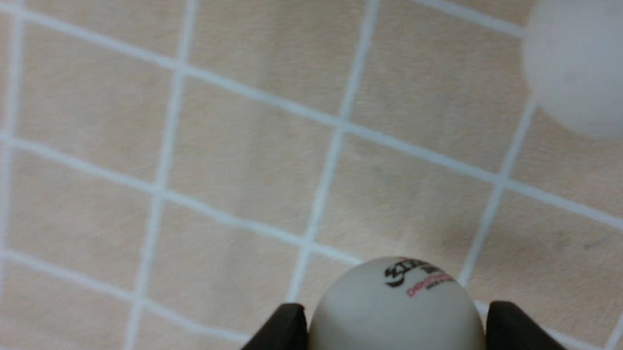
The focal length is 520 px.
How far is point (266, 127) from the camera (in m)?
0.152
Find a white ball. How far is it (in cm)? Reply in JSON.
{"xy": [395, 349], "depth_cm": 9.8}
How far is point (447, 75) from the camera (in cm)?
14.4
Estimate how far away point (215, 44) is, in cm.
14.7
